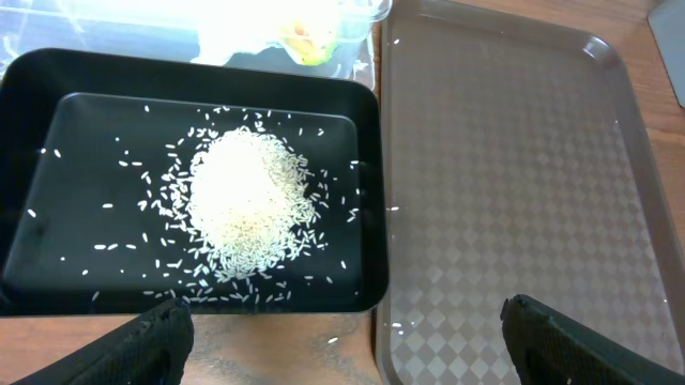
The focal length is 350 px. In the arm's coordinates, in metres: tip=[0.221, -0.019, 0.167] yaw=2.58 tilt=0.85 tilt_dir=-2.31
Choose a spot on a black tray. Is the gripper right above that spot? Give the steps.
Black tray: pixel (96, 106)
Where the gripper would land: (293, 324)
Gap right in the picture ≈ -0.173 m
Gap up in the picture ≈ 0.164 m
Picture right, in the arm's axes = (cos(yaw), sin(yaw)) = (cos(2.58), sin(2.58)) = (-0.846, 0.533)
Picture up, in the arm's axes = (-sin(yaw), cos(yaw)) = (-0.533, -0.846)
Move = gap right · picture right + gap up · picture up = -0.173 · (-0.846, 0.533) + 0.164 · (-0.533, -0.846) = (0.059, -0.231) m
Goal = tip + move = (0.221, -0.019) + (0.059, -0.231) = (0.280, -0.250) m
Distance to move = √(0.059² + (-0.231)²) = 0.238 m
Lined up (within 0.02 m)? 0.238 ≥ 0.02, so no
